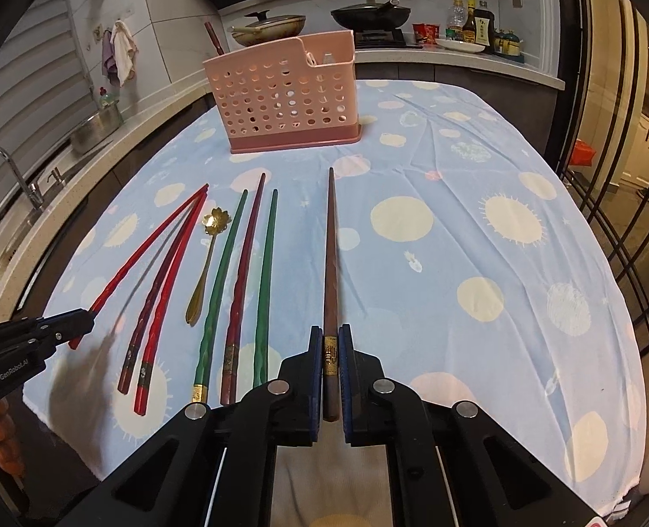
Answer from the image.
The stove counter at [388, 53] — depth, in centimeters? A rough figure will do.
62 cm
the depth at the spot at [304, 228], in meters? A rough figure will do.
0.22 m
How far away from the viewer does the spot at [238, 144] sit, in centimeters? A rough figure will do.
34 cm
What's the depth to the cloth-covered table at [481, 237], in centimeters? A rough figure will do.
19 cm
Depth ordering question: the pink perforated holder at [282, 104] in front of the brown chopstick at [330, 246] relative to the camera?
no
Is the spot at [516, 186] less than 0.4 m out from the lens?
yes
